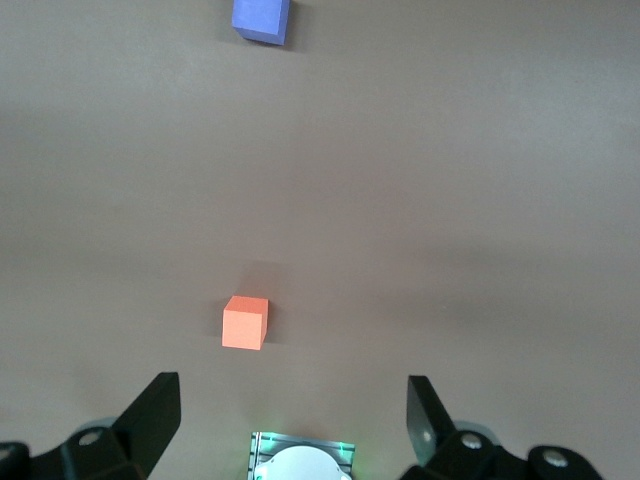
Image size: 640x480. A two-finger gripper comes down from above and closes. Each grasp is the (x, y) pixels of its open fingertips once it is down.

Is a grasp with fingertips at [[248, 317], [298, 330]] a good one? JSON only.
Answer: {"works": false, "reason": "finger_hits_object"}

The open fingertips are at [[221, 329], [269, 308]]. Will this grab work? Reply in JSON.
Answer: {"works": true}

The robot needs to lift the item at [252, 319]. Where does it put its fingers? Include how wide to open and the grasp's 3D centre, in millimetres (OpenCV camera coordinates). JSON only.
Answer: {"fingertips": [[221, 315], [271, 324]], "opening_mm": 83, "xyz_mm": [-123, 127, 626]}

